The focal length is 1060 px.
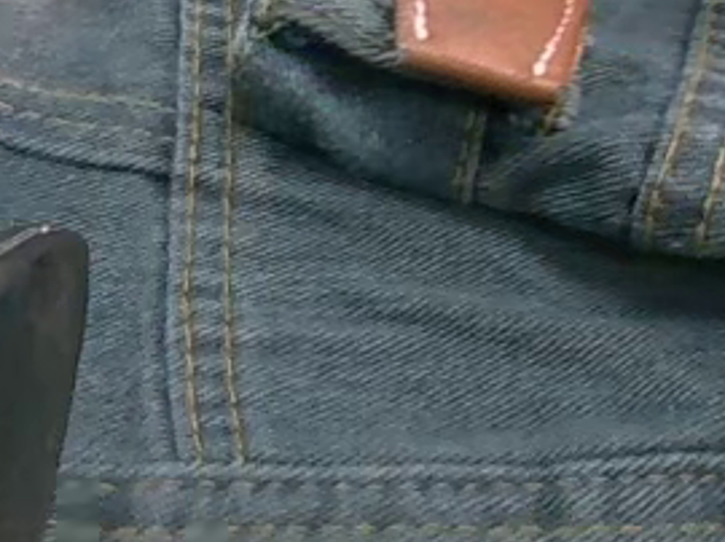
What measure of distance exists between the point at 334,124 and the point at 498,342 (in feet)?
0.13

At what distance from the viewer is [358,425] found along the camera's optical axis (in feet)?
0.45

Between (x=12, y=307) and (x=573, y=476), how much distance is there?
8.4 cm

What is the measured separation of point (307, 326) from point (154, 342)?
0.02 m

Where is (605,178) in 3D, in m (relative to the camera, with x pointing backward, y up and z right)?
(-0.154, 0.013, 0.035)

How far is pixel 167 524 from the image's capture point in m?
0.13

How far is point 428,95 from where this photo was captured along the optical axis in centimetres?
15.9

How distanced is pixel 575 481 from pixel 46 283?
0.260 feet

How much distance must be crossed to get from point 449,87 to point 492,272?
0.03 meters

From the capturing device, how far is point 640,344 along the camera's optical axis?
0.15 meters

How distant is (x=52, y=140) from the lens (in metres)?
0.15

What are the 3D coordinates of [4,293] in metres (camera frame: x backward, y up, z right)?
(-0.076, -0.002, -0.026)

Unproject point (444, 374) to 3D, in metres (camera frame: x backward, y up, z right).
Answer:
(-0.143, -0.014, 0.011)

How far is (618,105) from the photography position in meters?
0.16

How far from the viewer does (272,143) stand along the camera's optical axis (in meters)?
0.16

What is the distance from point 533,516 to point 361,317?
35mm

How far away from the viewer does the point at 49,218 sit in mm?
148

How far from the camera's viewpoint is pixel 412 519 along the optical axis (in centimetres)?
13.4
